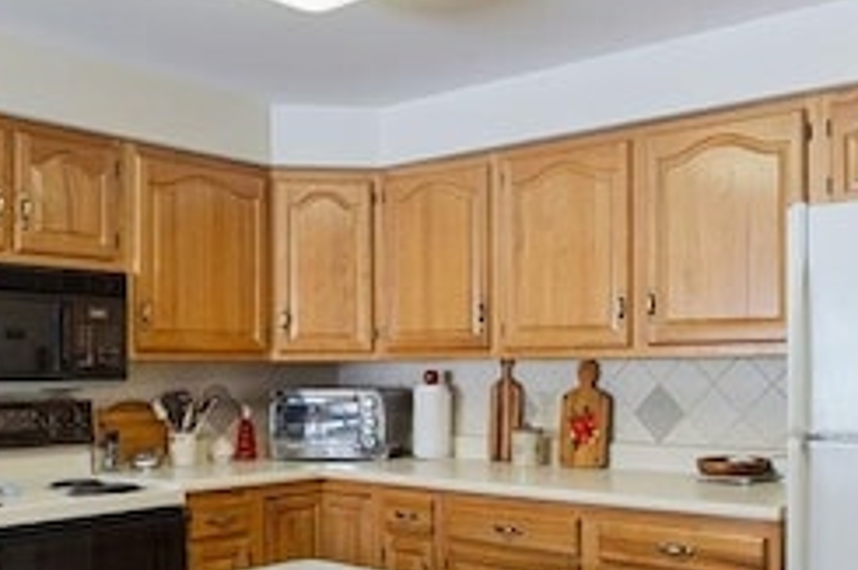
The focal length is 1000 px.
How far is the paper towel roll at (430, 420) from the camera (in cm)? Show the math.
Edge pixels: (433, 381), (433, 460)
Physical size ≈ 31.3 cm
Size in the image = 460 - 381 = 79 px
Distance = focal length · physical size / size in the image = 1000 · 31.3 / 79 = 396.2 cm
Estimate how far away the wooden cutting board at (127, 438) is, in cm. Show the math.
Edge pixels: (95, 434), (170, 434)
Physical size ≈ 27.1 cm
Size in the image = 170 - 95 = 75 px
Distance = focal length · physical size / size in the image = 1000 · 27.1 / 75 = 361.3 cm
